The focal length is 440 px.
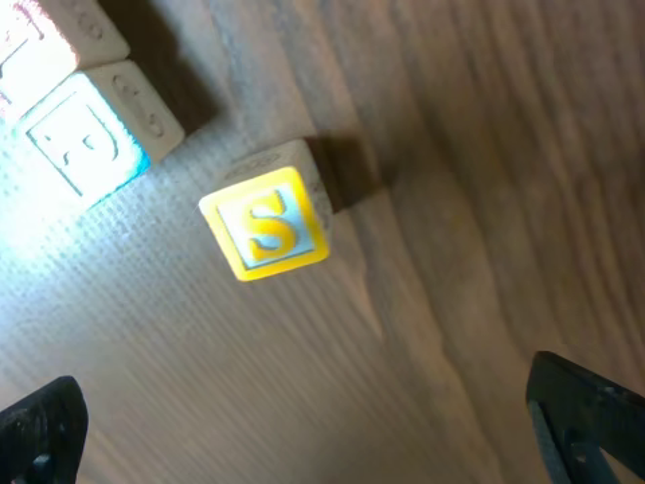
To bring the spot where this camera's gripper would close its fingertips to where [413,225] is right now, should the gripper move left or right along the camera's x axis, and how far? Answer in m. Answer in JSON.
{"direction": "right", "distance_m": 0.038}

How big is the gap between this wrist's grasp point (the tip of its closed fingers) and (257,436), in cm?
13.2

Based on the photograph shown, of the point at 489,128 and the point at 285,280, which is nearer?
the point at 489,128

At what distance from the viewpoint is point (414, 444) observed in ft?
0.678

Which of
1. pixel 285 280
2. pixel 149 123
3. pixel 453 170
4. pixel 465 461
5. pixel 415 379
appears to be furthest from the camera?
pixel 465 461

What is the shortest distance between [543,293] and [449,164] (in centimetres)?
6.3

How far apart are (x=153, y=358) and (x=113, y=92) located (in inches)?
4.76

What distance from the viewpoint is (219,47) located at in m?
0.130

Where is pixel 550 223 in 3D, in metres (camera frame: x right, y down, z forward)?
(0.077, -0.006, 0.153)

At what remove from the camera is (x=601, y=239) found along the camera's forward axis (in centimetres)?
15.5

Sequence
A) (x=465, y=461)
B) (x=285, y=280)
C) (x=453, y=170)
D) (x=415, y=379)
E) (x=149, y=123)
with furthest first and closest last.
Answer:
(x=465, y=461) → (x=415, y=379) → (x=285, y=280) → (x=453, y=170) → (x=149, y=123)

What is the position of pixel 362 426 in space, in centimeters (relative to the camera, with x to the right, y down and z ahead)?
(1.8, 8.5, 20.3)

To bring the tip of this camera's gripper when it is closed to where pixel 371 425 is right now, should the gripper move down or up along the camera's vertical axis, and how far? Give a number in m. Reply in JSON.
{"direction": "down", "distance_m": 0.050}

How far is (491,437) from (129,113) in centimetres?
19.9

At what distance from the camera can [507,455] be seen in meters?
0.207

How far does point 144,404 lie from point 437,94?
185 mm

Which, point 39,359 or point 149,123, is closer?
point 149,123

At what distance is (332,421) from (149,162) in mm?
145

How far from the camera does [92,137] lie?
115 millimetres

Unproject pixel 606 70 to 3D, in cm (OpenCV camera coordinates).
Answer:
(8.2, -4.9, 13.0)

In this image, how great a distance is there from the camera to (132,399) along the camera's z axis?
7.99 inches

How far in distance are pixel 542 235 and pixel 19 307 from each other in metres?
0.211

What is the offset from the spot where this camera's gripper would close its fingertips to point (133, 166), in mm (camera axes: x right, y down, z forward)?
(-45, -55, 22)

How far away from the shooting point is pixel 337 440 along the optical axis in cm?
20.8

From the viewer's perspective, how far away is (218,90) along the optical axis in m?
0.136

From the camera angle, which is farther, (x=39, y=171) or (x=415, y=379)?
(x=415, y=379)

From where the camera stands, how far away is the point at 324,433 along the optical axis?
206 mm
